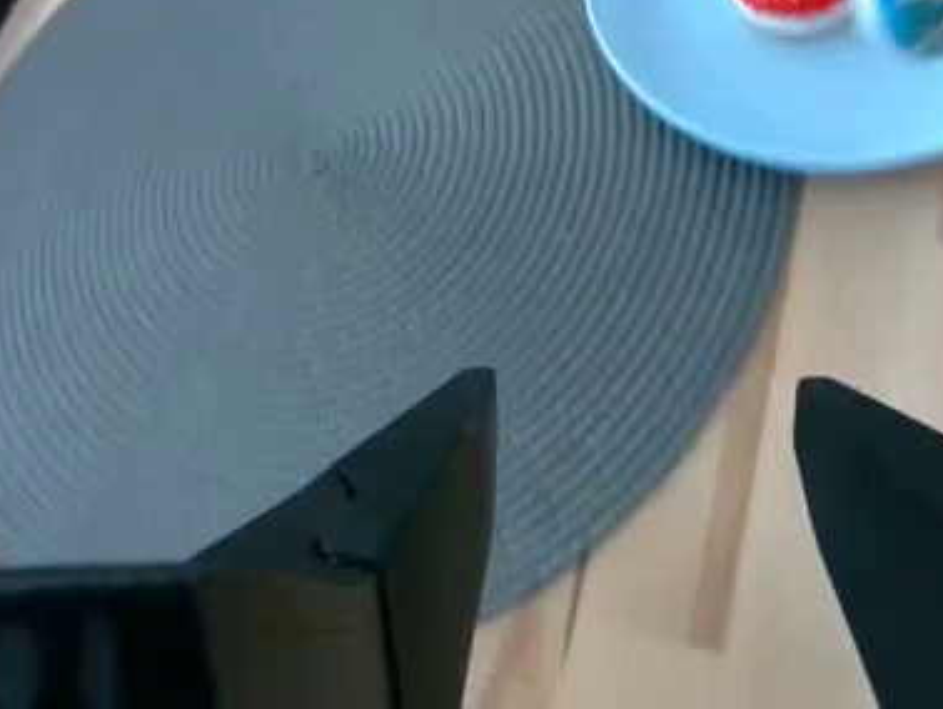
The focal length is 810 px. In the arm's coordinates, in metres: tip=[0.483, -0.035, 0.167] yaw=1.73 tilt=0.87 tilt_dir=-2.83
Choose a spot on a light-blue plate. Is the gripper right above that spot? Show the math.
Light-blue plate: pixel (851, 86)
Spot straight below the gripper: (708, 573)
Error right in the picture: about 0.062 m
Error up in the picture: about 0.156 m
Picture right, in the arm's axes = (cos(yaw), sin(yaw)) = (cos(1.73), sin(1.73)) = (-0.159, 0.987)
Picture up, in the arm's axes = (-sin(yaw), cos(yaw)) = (-0.987, -0.159)
Move = error right * picture right + error up * picture up = 0.062 * (-0.159, 0.987) + 0.156 * (-0.987, -0.159) = (-0.164, 0.036) m
New position = tip + move = (0.483, -0.035) + (-0.164, 0.036) = (0.319, 0.001) m
Distance to move = sqrt((-0.164)^2 + 0.036^2) = 0.168 m
Lined up (within 0.02 m)? 0.168 >= 0.02, so no
